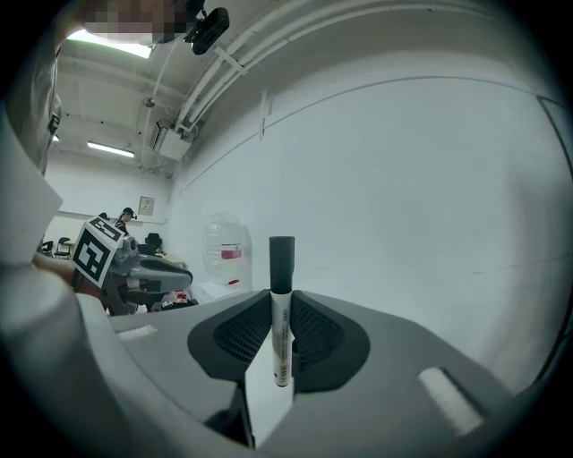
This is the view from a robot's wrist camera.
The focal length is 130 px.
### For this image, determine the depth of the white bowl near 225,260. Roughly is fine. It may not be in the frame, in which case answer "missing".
missing

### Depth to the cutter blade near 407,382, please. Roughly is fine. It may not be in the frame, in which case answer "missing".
missing

